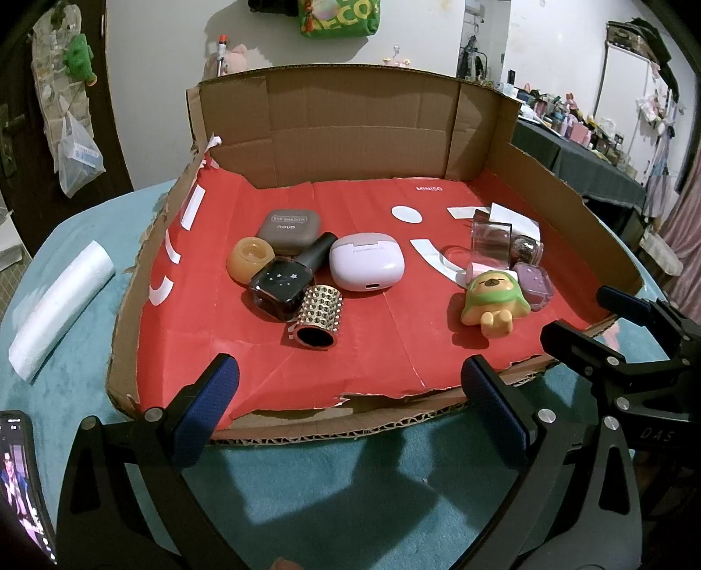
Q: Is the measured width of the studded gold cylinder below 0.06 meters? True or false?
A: True
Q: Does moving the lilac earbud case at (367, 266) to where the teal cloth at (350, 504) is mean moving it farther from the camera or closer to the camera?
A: Closer
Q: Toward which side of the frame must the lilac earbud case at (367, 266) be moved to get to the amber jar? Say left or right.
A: Left
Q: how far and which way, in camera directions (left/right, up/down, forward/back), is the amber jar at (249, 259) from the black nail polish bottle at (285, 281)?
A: Left: 0.028 meters, then up: 0.015 meters, then forward: 0.010 meters
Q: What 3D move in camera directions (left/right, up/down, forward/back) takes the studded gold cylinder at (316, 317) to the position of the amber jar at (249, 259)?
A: Left: 0.050 meters, then up: 0.035 meters, then forward: 0.031 meters
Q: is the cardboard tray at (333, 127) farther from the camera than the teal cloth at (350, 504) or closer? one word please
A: Farther
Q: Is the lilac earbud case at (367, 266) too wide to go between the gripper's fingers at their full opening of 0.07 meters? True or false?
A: False
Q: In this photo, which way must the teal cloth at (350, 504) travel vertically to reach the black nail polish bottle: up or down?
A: Up
